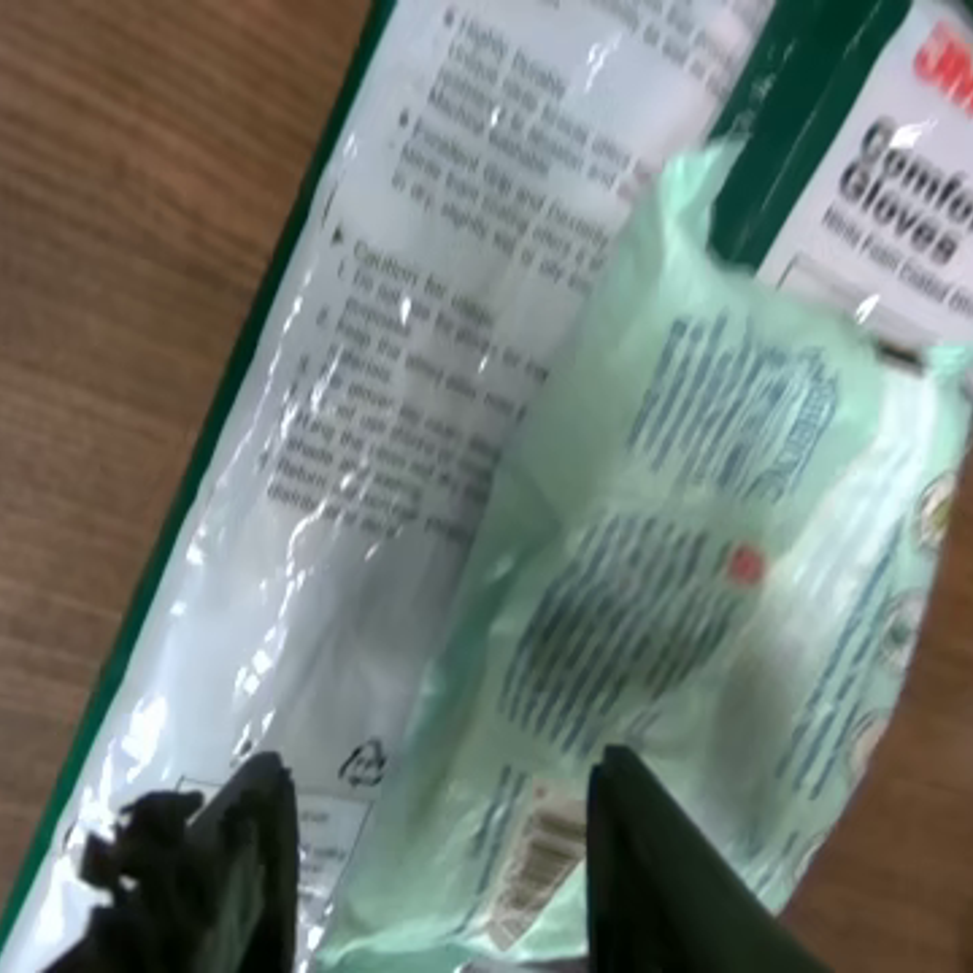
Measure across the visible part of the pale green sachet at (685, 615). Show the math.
Actual size ~ 6.8 cm
Endpoints: (475, 537), (896, 694)
Size in the image = sqrt((896 - 475)**2 + (694 - 537)**2) = 449 px
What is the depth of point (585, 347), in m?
0.117
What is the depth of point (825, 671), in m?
0.126
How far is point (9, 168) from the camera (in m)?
0.122
